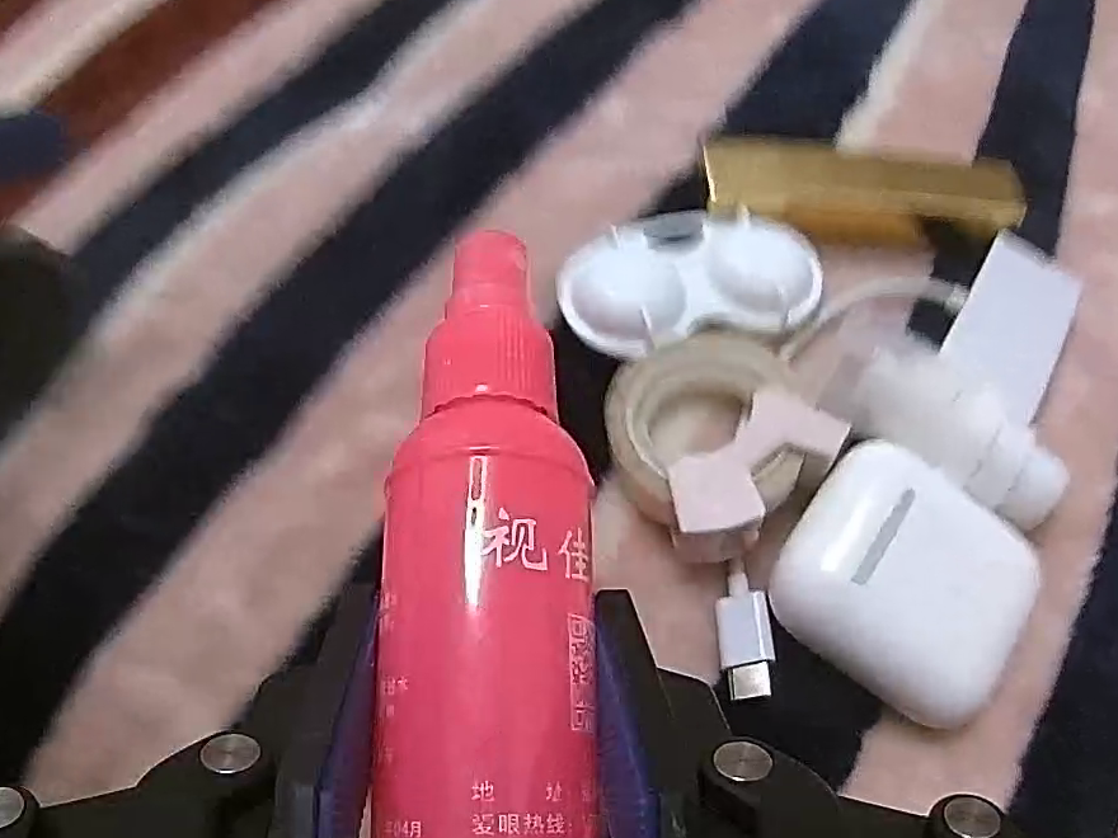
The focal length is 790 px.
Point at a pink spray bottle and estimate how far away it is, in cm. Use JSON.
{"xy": [488, 640], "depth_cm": 9.2}
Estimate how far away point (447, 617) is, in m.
0.094
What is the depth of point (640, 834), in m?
0.069
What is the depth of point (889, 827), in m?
0.066
